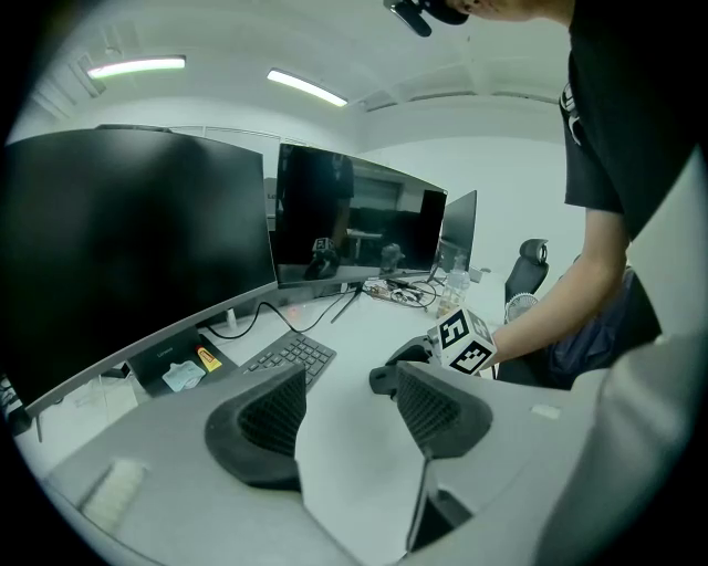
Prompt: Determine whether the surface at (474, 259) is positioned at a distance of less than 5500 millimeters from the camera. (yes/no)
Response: Yes

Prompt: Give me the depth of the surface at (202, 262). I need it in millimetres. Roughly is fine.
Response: 227 millimeters

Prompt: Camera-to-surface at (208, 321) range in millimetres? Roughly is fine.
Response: 358 millimeters

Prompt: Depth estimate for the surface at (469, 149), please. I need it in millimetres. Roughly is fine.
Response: 1862 millimeters

